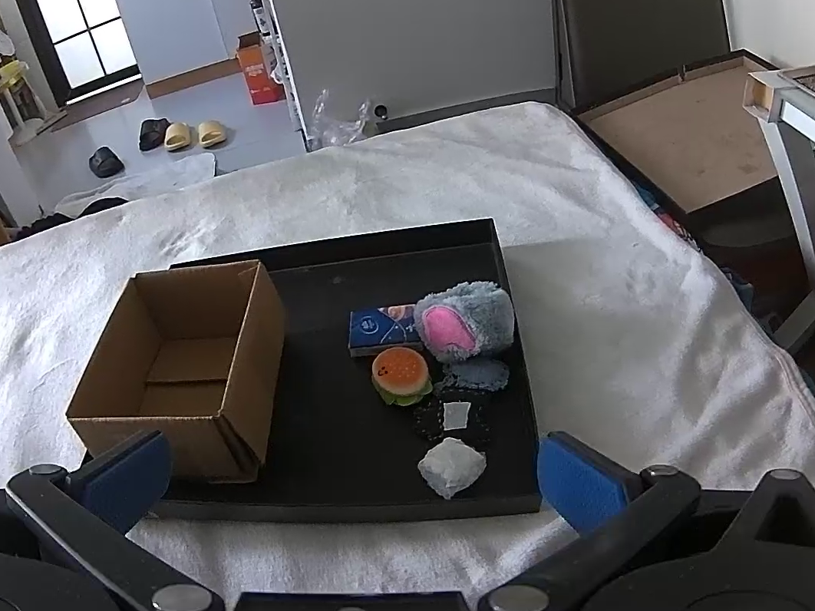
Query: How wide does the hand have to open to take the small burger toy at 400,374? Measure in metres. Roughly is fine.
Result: Around 0.05 metres, I'd say.
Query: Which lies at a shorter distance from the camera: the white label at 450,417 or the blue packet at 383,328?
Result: The white label is nearer.
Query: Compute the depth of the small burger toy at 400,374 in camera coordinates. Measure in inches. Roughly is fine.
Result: Close to 18 inches.
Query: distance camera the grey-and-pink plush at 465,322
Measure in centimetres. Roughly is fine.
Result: Approximately 45 centimetres.
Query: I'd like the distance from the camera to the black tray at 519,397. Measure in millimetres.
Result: Depth: 448 millimetres.
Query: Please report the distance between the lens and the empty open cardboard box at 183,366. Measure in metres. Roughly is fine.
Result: The empty open cardboard box at 183,366 sits about 0.55 metres away.
